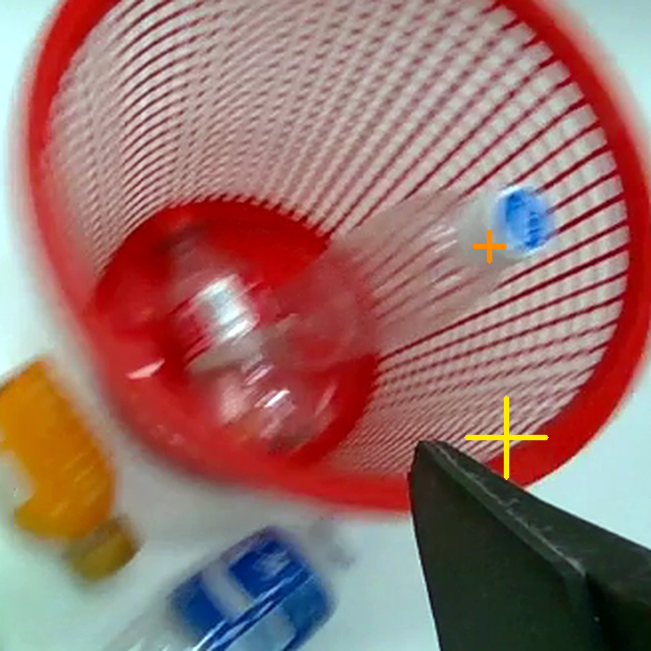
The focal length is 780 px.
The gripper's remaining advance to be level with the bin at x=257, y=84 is 0.313 meters.
